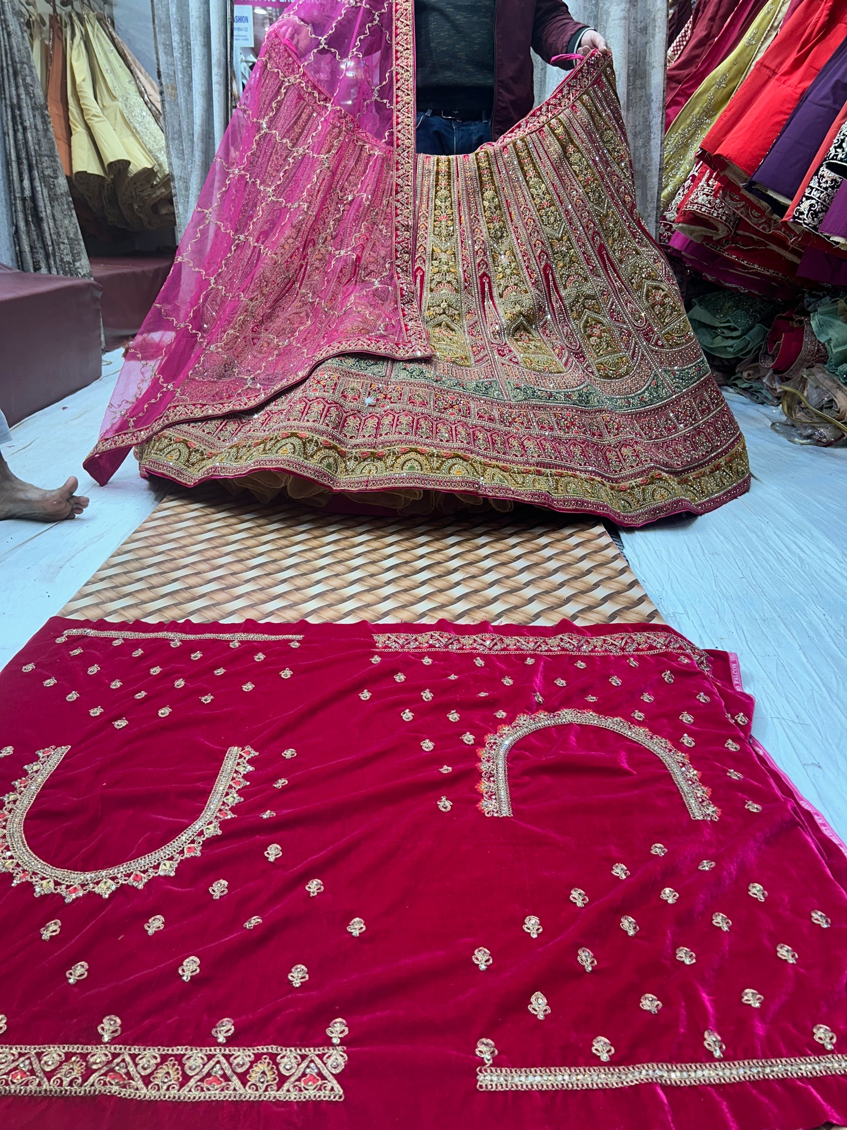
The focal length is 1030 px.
0.4 meters of clearance, enough for the hanging garment at [485, 299]? Yes or no?
No.
